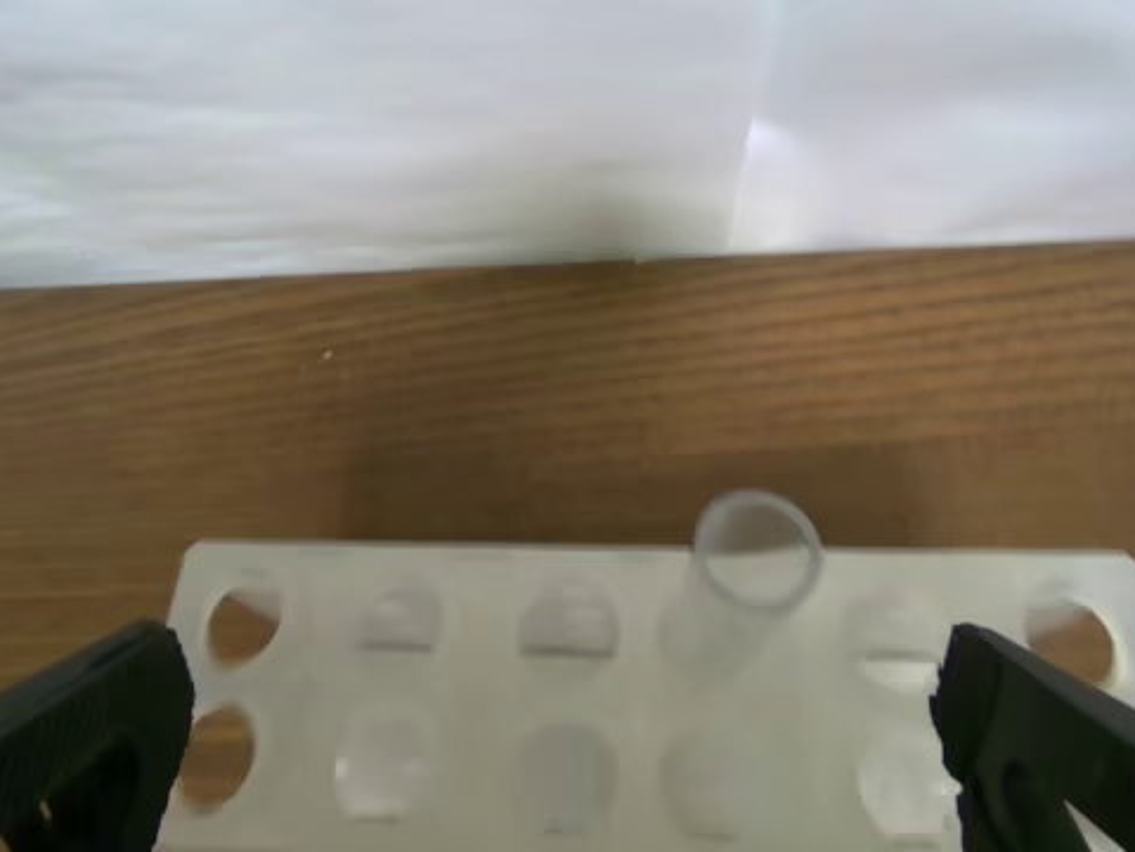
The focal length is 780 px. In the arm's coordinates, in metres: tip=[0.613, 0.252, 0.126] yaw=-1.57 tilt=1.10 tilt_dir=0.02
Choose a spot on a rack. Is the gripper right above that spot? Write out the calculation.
Rack: pixel (514, 708)
Where the gripper would land: (590, 717)
Error right in the picture ≈ -0.014 m
Error up in the picture ≈ 0.001 m
Picture right, in the arm's axes = (cos(yaw), sin(yaw)) = (cos(-1.57), sin(-1.57)) = (0.001, -1.000)
Picture up, in the arm's axes = (-sin(yaw), cos(yaw)) = (1.000, 0.001)
Move = error right × picture right + error up × picture up = -0.014 × (0.001, -1.000) + 0.001 × (1.000, 0.001) = (0.001, 0.014) m
Goal = tip + move = (0.613, 0.252) + (0.001, 0.014) = (0.614, 0.266) m
Distance to move = √(0.001² + 0.014²) = 0.014 m
Lined up (within 0.02 m)? 0.014 < 0.02, so yes
